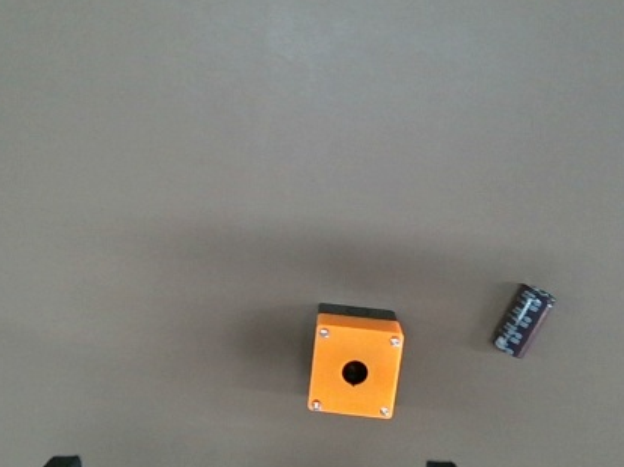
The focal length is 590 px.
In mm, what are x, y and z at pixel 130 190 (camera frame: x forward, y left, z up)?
(523, 164, 38)

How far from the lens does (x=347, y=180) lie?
20.26 inches

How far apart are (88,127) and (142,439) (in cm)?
30.5

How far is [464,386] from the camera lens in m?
0.545

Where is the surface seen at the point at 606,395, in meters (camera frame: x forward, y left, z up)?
(0.542, -0.276, -0.152)

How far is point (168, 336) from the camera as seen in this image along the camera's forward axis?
1.795 ft

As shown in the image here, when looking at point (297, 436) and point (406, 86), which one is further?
point (297, 436)

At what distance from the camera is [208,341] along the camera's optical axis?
54.6cm

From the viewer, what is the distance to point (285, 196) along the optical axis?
0.519 m

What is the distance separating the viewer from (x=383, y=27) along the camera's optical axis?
491 millimetres

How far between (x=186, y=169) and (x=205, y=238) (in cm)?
6.4

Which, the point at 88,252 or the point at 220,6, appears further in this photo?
the point at 88,252

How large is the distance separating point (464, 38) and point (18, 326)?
0.483 meters

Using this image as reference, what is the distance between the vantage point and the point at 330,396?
487 millimetres

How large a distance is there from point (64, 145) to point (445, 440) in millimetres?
449

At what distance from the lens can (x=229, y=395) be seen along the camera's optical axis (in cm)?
55.6

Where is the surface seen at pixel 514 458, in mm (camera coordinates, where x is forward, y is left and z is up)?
(557, -196, -219)

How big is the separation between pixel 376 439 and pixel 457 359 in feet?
0.366

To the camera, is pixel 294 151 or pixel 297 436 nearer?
pixel 294 151

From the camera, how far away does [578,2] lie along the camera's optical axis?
1.582 ft

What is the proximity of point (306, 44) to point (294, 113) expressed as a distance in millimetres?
57
